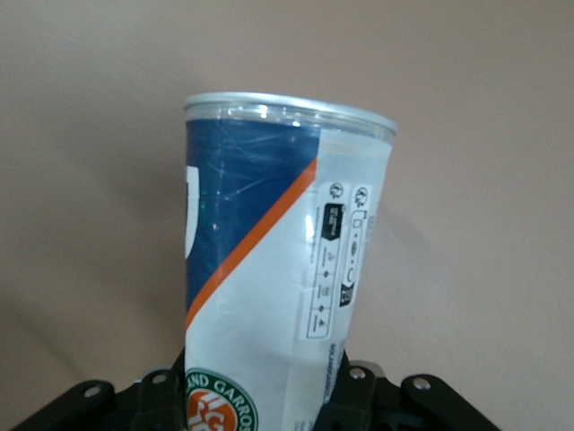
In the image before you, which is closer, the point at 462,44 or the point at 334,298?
the point at 334,298

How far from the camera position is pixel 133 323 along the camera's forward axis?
226 mm

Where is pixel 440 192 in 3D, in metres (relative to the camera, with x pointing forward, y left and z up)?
(0.225, -0.098, 0.016)

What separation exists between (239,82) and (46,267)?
6.81 inches

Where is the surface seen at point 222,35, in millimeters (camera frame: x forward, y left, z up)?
(218, 42, 115)

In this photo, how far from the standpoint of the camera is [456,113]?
0.222 meters

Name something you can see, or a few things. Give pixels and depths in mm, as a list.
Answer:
- can [279, 260]: 89 mm

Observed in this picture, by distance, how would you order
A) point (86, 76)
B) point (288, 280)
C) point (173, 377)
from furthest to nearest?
point (86, 76)
point (173, 377)
point (288, 280)

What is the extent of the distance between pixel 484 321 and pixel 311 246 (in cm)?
19.7

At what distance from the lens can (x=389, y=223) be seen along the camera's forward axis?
225mm

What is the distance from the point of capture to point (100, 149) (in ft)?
0.722

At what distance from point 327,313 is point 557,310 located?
0.715 ft

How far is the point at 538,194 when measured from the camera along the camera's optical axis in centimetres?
22.6

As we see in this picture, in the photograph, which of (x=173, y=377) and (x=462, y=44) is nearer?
(x=173, y=377)

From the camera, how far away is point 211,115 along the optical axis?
0.087 meters

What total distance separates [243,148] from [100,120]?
7.04 inches

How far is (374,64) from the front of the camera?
220 millimetres

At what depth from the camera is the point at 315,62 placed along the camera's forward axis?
220mm
